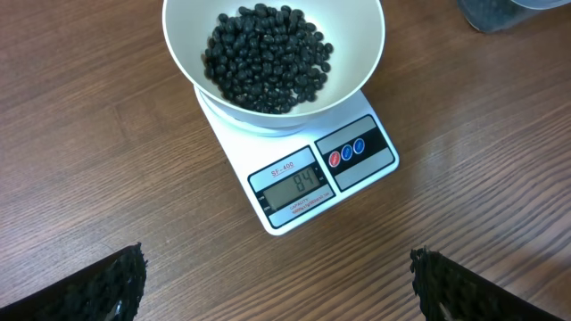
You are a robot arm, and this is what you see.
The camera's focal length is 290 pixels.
**Which is nearer to the fingertips of the gripper, the small white scale at (302, 168) or the bowl at (350, 20)?**
Of the small white scale at (302, 168) and the bowl at (350, 20), the manipulator's fingertips sit nearer to the small white scale.

